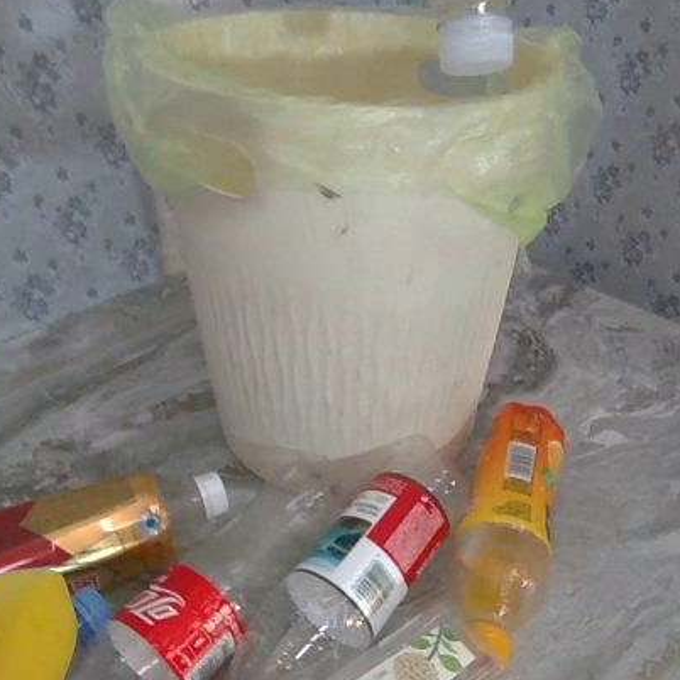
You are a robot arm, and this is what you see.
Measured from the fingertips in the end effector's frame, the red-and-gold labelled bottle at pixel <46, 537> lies 20.7 centimetres left, 18.9 centimetres down and 23.3 centimetres forward.
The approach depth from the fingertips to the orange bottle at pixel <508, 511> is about 27.3 centimetres.
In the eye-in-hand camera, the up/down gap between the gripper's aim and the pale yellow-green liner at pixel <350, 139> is 3.0 centimetres up.
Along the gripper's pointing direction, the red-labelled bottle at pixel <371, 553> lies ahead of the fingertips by 23.2 centimetres.
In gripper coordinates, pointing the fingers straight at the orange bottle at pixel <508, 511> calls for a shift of 7.0 centimetres right and 19.9 centimetres down.
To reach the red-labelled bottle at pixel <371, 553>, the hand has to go left.
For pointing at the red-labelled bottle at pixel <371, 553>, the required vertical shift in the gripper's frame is down.
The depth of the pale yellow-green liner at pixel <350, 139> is 31.8 centimetres.
